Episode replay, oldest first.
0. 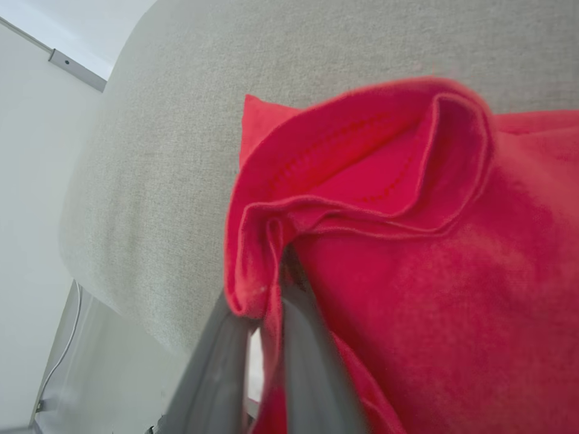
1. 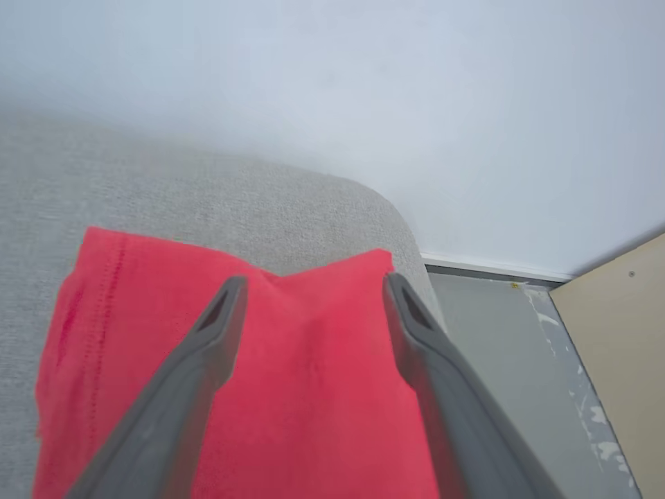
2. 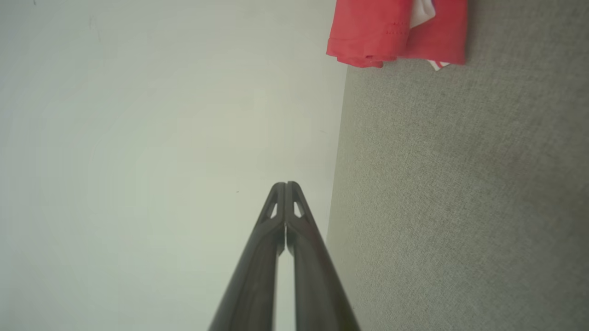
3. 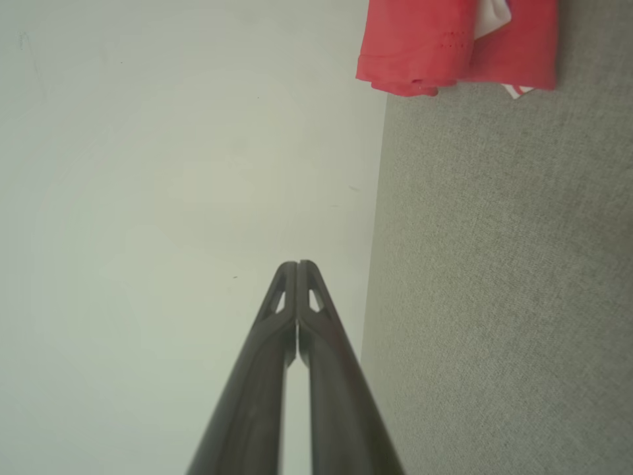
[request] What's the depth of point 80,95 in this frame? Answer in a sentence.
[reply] Relative to the camera, point 80,95 sits at a depth of 0.432 m.
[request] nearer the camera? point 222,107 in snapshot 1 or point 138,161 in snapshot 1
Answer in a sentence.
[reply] The nearer to the camera, of point 222,107 in snapshot 1 and point 138,161 in snapshot 1, is point 138,161 in snapshot 1.
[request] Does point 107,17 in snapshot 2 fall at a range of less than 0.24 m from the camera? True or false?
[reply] False.
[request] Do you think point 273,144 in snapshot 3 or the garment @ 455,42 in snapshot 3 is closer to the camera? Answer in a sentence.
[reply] Of point 273,144 in snapshot 3 and the garment @ 455,42 in snapshot 3, the one in front from the camera's view is the garment @ 455,42 in snapshot 3.
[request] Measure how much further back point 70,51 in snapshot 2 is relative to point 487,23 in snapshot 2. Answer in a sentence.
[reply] Compared with point 487,23 in snapshot 2, point 70,51 in snapshot 2 is farther from the lens by 0.270 m.
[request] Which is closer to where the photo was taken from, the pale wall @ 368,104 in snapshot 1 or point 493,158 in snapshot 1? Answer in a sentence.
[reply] Comparing the pale wall @ 368,104 in snapshot 1 with point 493,158 in snapshot 1, the nearer to the camera is the pale wall @ 368,104 in snapshot 1.
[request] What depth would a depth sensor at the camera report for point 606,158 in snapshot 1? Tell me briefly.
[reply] Point 606,158 in snapshot 1 sits 0.545 m from the camera.
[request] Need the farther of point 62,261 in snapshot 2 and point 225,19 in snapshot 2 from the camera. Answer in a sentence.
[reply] Of point 62,261 in snapshot 2 and point 225,19 in snapshot 2, the one with the larger depth is point 62,261 in snapshot 2.
